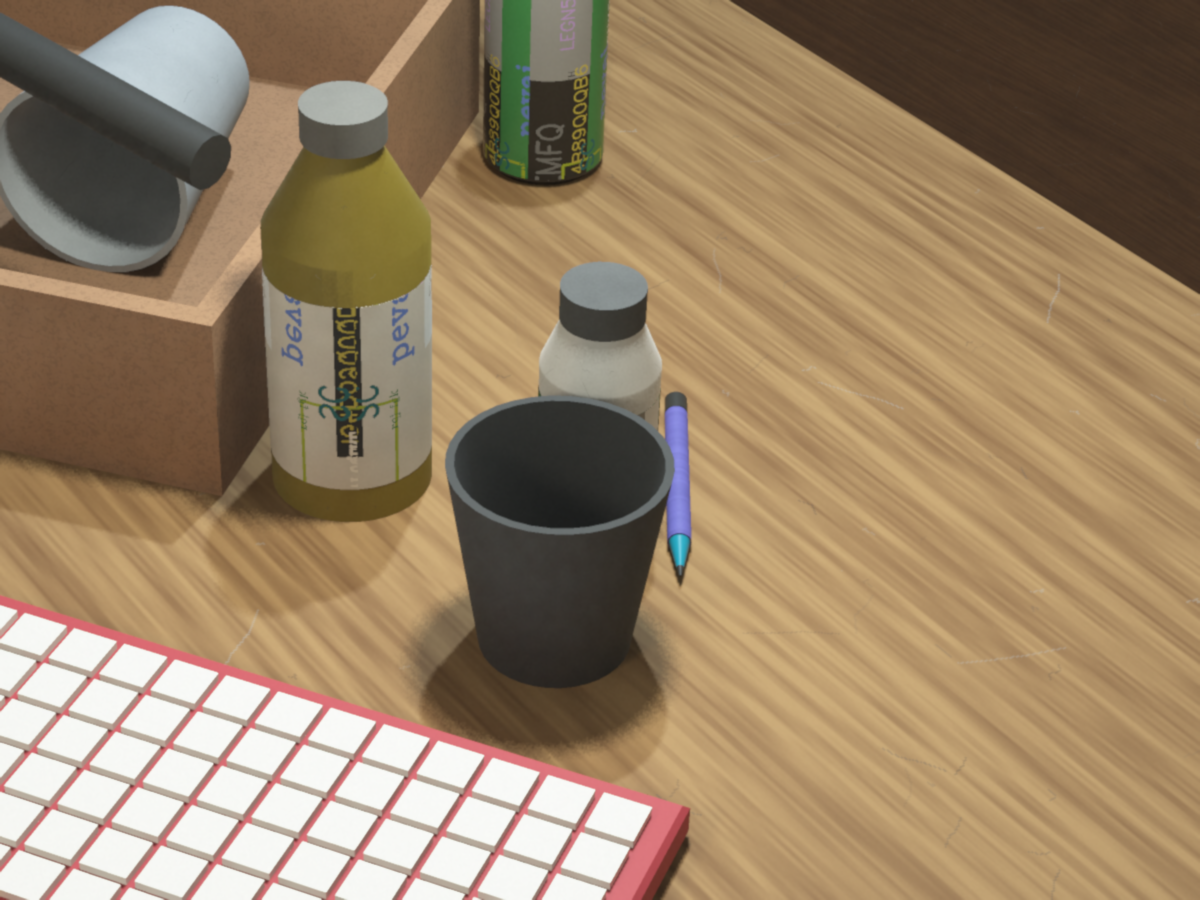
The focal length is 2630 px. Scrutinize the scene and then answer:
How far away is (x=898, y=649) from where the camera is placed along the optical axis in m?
0.907

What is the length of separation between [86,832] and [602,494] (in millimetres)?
212

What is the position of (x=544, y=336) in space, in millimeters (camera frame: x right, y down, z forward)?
(-22, -45, 1052)

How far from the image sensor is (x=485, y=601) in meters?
0.869

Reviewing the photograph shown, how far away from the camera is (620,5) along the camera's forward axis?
1283 millimetres

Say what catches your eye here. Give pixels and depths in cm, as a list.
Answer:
- bottle (348, 316): 89.9 cm
- cup (103, 180): 110.4 cm

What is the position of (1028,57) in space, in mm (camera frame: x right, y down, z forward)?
(523, -479, 3213)

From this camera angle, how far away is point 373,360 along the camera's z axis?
0.912 m

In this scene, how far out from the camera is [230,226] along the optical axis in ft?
3.622

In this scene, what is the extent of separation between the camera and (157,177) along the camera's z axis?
3.648 ft

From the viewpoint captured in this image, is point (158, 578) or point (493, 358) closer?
point (158, 578)

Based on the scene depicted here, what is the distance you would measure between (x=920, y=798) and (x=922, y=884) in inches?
1.50

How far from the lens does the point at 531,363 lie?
1037 mm

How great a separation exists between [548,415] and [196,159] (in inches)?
6.52

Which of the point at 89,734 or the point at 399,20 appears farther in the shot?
the point at 399,20

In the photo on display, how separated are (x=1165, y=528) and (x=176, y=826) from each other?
384 mm

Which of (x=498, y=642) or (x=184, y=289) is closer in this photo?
(x=498, y=642)

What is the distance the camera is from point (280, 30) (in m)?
1.188
